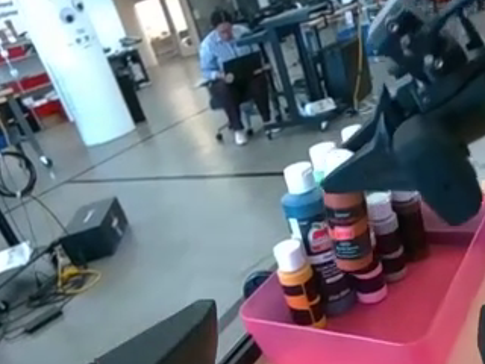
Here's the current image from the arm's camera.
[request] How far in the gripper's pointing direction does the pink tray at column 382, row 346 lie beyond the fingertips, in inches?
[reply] 9.0 in
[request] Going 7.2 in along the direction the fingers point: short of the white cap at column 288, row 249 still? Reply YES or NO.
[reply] YES
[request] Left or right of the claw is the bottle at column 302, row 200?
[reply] Left
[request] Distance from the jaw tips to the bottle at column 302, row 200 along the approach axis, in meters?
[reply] 0.364 m
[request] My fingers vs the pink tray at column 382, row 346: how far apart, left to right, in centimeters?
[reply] Right: 4.9 cm
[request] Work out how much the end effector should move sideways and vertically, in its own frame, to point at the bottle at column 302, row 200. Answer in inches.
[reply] Left: 0.5 in, then down: 3.0 in
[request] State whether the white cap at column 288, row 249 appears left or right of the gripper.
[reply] Left
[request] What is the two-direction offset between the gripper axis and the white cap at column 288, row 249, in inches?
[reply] Left: 1.0 in, then down: 4.6 in
